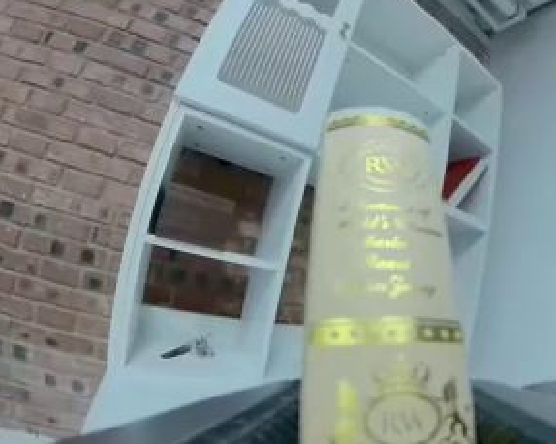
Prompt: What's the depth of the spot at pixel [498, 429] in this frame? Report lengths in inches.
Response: About 2 in from the camera.

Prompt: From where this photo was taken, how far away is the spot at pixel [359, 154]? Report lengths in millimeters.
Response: 111 mm.

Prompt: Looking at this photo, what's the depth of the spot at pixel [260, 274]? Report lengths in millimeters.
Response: Depth: 708 mm.

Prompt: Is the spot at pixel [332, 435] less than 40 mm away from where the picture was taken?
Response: No

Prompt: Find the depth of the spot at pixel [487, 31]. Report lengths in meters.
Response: It's about 1.37 m away.

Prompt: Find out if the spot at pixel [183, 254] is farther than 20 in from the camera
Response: Yes

